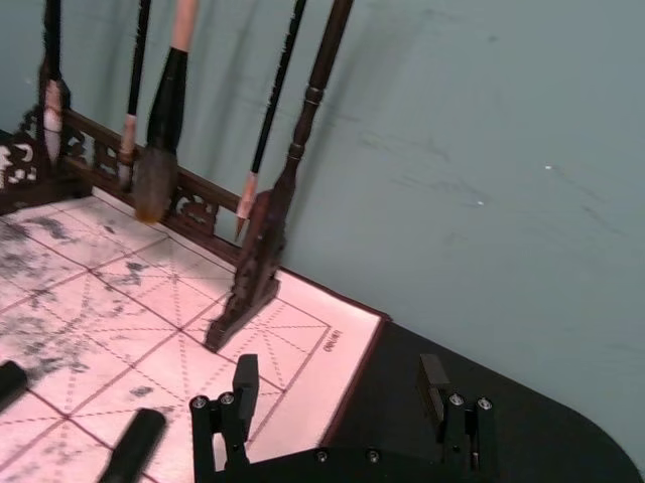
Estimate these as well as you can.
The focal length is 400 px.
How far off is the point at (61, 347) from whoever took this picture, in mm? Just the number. 269
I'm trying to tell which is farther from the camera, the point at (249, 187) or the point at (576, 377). point at (576, 377)
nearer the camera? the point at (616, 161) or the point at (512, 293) point at (616, 161)
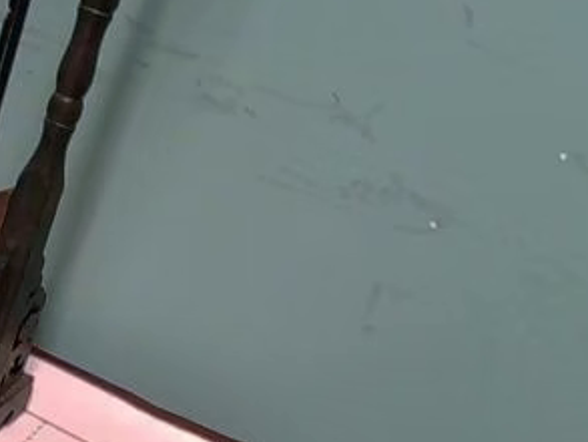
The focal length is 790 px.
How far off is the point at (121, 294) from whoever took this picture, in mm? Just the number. 410
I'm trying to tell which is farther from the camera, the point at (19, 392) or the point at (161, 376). point at (161, 376)
